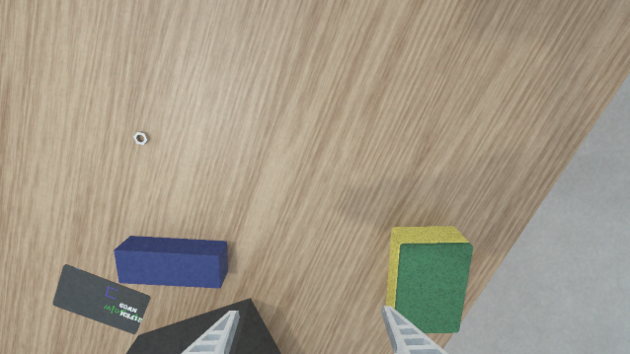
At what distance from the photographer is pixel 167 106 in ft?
0.817

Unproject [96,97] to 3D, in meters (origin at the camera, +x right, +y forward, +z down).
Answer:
(-0.176, 0.247, -0.064)

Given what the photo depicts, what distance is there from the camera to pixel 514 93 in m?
0.247

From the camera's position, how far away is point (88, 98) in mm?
247

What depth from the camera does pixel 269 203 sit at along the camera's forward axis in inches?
10.87

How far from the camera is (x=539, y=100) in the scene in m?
0.249

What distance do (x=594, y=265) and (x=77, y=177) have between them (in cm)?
62.4

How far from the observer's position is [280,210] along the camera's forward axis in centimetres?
27.8

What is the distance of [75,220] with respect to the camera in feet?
0.920

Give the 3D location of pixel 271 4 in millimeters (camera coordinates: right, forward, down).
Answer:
(-32, 227, -127)

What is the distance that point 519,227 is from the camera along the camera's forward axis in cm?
28.4

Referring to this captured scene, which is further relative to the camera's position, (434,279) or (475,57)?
(434,279)

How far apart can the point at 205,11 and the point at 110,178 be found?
164 mm

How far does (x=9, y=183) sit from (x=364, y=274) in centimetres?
33.0

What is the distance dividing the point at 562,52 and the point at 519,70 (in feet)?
0.108

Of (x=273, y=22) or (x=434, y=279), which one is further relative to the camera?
(x=434, y=279)

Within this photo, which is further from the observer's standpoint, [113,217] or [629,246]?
[629,246]

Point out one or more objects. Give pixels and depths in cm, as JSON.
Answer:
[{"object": "sponge", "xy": [429, 276], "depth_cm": 25.8}, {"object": "nut", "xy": [139, 140], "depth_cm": 25.5}, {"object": "card", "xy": [100, 299], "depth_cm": 30.7}, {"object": "block", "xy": [172, 261], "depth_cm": 26.4}]
